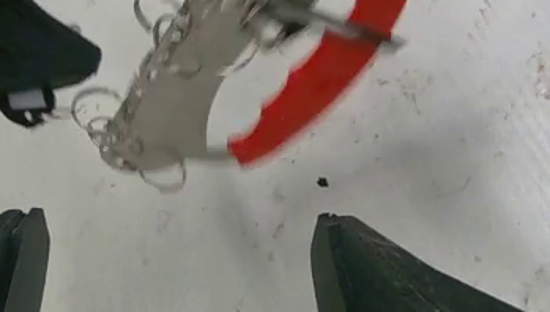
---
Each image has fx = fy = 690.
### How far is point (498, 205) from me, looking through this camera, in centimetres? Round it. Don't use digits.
twenty-nine centimetres

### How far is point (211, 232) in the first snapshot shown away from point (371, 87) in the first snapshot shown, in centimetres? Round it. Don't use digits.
eleven centimetres

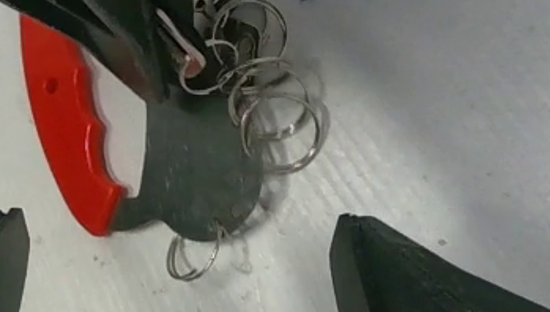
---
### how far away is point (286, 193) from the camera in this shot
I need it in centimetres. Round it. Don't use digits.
twenty-one centimetres

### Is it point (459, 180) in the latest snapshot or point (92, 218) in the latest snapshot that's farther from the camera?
point (92, 218) in the latest snapshot

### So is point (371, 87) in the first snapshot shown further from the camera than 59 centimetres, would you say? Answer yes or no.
no

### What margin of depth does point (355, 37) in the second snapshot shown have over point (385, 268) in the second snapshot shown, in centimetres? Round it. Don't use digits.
nine centimetres

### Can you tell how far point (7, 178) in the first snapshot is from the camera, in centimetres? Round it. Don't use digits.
forty-six centimetres

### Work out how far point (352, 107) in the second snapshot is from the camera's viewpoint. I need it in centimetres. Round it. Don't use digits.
twenty centimetres

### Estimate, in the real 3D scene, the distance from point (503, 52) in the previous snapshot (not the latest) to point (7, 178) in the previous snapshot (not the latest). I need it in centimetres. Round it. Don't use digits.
thirty-three centimetres

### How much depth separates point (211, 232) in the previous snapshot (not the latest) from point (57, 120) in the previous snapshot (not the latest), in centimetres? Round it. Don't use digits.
nine centimetres

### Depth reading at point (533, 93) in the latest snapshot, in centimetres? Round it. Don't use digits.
eighteen centimetres

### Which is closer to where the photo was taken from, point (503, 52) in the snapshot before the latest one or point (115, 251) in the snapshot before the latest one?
point (503, 52) in the snapshot before the latest one

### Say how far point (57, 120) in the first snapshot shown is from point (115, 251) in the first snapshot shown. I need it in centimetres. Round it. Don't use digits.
twelve centimetres

